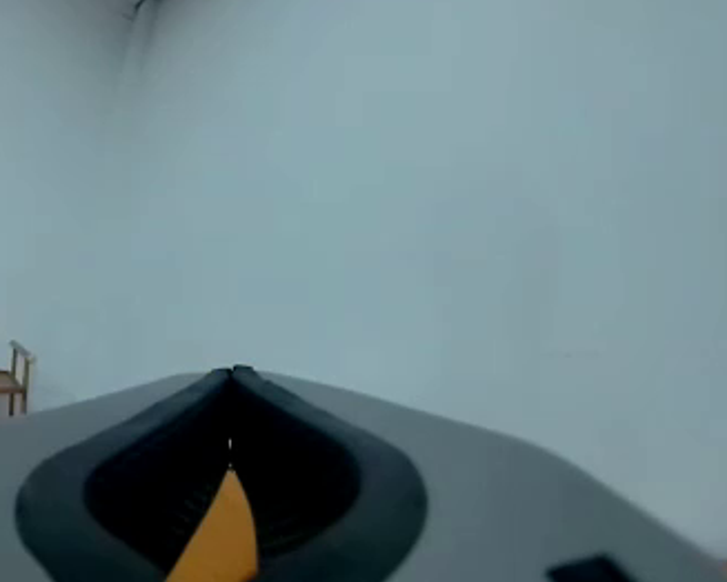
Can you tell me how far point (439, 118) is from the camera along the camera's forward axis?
0.613m

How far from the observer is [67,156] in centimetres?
93.6

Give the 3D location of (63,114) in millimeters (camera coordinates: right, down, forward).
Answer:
(-1204, -688, 873)

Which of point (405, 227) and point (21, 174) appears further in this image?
point (21, 174)

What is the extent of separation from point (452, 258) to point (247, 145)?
0.582m

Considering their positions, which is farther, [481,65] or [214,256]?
[214,256]

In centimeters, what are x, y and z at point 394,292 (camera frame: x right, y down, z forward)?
(5.6, 0.2, 64.3)

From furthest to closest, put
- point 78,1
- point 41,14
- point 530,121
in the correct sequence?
1. point 78,1
2. point 41,14
3. point 530,121

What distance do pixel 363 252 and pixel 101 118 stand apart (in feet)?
4.446

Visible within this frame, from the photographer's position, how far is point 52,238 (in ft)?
3.091

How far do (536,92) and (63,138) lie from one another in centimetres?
159.1

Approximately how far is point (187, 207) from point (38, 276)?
0.760 meters

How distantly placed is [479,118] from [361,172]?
248 mm

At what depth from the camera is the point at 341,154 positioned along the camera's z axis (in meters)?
0.690

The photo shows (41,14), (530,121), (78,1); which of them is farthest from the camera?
(78,1)

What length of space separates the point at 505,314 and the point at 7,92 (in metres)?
1.717

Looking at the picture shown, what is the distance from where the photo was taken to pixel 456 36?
0.590 metres

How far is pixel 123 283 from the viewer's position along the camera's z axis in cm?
97.8

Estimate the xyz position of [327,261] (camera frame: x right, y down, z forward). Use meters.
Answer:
(-0.070, -0.060, 0.696)

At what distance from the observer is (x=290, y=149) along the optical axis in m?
0.740

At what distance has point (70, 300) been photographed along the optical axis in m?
1.051

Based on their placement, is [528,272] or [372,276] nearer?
[528,272]

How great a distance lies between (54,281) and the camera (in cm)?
98.0
